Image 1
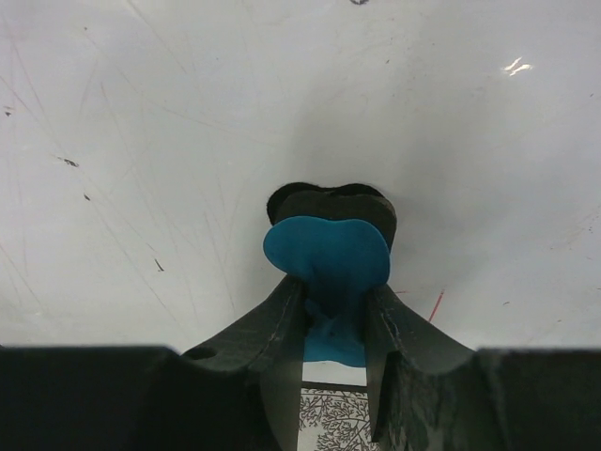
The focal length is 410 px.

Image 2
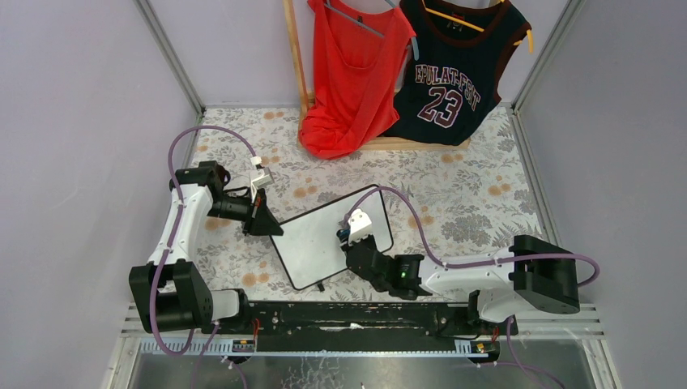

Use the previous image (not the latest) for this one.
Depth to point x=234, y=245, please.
About 0.146 metres
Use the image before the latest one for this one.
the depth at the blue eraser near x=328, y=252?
About 0.117 metres
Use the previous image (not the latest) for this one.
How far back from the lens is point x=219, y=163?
About 0.123 metres
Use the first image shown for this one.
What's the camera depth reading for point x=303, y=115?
About 0.110 metres
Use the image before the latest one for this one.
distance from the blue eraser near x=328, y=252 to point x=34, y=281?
About 0.128 metres
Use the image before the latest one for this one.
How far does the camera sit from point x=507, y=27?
About 0.087 metres
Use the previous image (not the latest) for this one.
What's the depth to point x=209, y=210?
About 0.137 metres
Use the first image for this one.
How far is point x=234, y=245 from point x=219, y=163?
About 0.034 metres
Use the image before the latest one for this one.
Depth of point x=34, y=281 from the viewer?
About 0.172 metres
